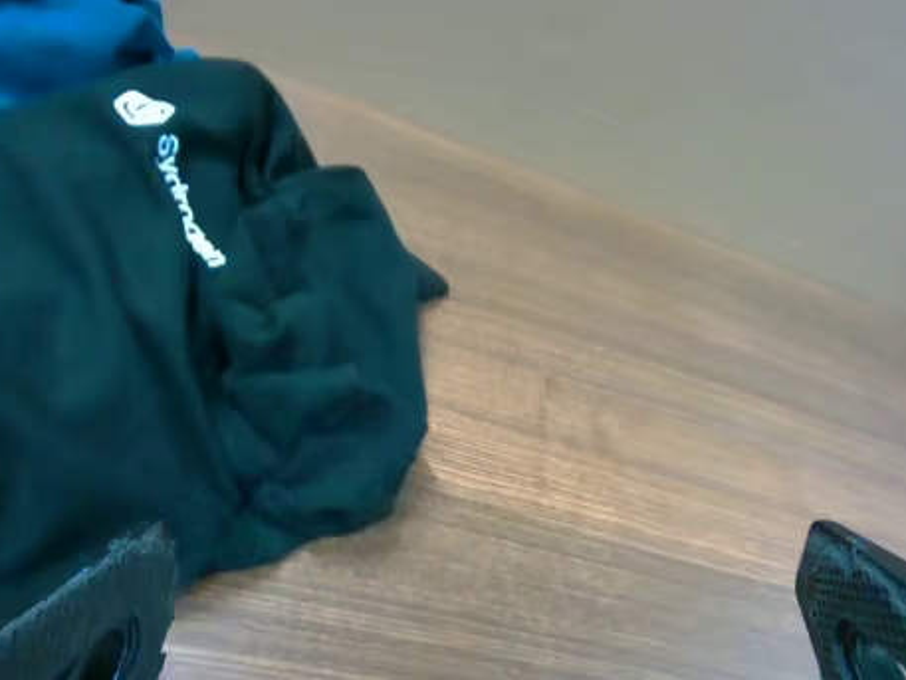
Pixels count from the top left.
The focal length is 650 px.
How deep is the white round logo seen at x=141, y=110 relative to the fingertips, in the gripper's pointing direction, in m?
~0.218 m
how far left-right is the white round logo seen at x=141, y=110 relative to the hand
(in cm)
15.2 cm to the left
